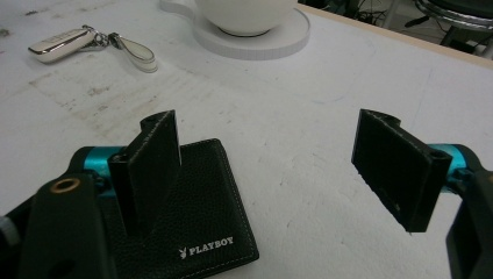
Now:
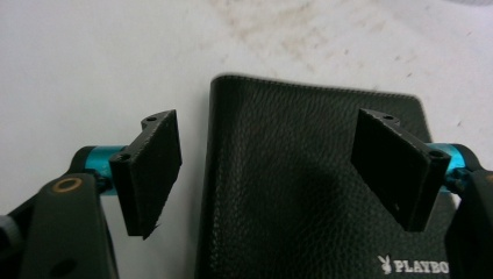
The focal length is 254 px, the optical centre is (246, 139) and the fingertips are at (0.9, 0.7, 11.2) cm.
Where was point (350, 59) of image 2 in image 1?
[185, 125]
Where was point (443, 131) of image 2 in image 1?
[251, 152]
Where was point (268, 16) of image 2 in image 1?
[124, 115]
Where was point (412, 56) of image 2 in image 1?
[232, 107]
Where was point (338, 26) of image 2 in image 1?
[177, 104]
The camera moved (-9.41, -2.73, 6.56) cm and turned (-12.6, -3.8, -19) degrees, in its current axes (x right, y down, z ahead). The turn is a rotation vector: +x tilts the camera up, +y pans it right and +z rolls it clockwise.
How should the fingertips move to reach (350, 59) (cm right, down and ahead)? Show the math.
Match in image 1: (185, 125)
Lens distortion: small
Without the rotation = (185, 125) rotated by (12.6, 3.8, 19) degrees = (217, 52)
Disparity in x = 217 − 350 = -133 px
Pixels from centre = 217 − 246 = -29 px
Depth = (focal length × move right − pixels from centre × move ahead) ÷ disparity = (254 × (-9.41) − (-29) × 6.56) ÷ (-133) = (-2390.14 − (-190.24)) ÷ (-133) = -2199.9 ÷ (-133) = 16.5 cm
Right of the camera = (x − centre x) × depth ÷ focal length = (350 − 246) × 16.5 ÷ 254 = 6.8 cm
Down from the camera = (y − centre y) × depth ÷ focal length = (59 − 139) × 16.5 ÷ 254 = -5.2 cm
From the fingertips = (right, down, depth) − fingertips = (6.8, -5.2, 16.5) − (0.9, 0.7, 11.2) = (5.9, -5.9, 5.3) cm
Between the fingers? no
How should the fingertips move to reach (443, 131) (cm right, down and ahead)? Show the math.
Match in image 1: (251, 152)
Lens distortion: small
Without the rotation = (251, 152) rotated by (12.6, 3.8, 19) degrees = (273, 100)
Disparity in x = 273 − 443 = -170 px
Pixels from centre = 273 − 246 = 27 px
Depth = (focal length × move right − pixels from centre × move ahead) ÷ disparity = (254 × (-9.41) − 27 × 6.56) ÷ (-170) = (-2390.14 − 177.12) ÷ (-170) = -2567.26 ÷ (-170) = 15.1 cm
Right of the camera ≈ 11.9 cm
Down from the camera ≈ -0.4 cm
From the fingertips = (right, down, depth) − fingertips = (11.9, -0.4, 15.1) − (0.9, 0.7, 11.2) = (11.0, -1.1, 3.9) cm
Between the fingers? no
